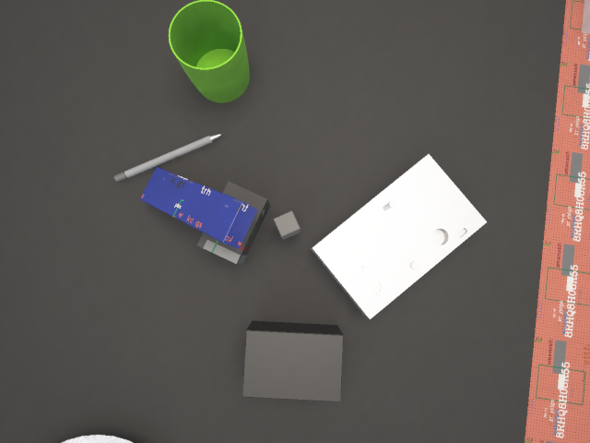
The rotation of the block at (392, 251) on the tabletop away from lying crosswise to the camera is 39°.
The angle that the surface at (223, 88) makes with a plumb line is 2°.
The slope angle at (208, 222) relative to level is 33°.
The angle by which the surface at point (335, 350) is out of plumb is 90°.
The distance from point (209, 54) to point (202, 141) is 0.111 meters.
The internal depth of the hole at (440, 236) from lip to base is 0.011 meters.
